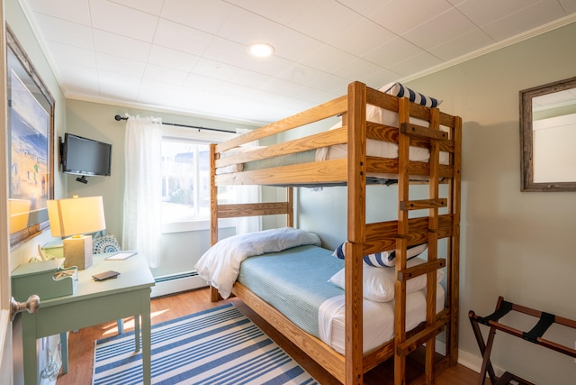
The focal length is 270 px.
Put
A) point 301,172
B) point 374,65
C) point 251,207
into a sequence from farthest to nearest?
point 251,207
point 374,65
point 301,172

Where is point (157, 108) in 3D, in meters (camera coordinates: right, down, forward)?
(-1.59, -1.01, 3.22)

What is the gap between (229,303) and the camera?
3.06 m

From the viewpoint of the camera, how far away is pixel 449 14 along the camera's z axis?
1501 millimetres

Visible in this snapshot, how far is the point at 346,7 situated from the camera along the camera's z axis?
4.74 ft

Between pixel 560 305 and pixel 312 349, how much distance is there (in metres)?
1.51

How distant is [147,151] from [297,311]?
247cm

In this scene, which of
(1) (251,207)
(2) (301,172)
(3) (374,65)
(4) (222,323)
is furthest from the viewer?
(1) (251,207)

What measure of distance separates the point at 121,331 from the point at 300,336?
1769mm

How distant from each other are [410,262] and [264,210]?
1.97 metres

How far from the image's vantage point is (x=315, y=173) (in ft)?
5.00

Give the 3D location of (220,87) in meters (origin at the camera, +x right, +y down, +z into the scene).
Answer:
(-0.67, -1.02, 2.61)

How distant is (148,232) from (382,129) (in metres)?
2.81

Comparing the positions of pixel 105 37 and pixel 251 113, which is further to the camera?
pixel 251 113

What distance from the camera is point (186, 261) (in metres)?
3.48

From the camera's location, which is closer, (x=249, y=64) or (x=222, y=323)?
(x=249, y=64)

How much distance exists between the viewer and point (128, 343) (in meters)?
2.26

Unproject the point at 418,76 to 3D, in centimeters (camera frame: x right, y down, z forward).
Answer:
(112, -100, 229)

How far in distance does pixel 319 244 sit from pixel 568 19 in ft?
8.88

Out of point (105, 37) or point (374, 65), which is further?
point (374, 65)

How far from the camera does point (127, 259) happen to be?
206 cm

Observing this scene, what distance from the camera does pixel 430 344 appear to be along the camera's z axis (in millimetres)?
1741

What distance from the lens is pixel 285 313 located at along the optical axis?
6.31ft
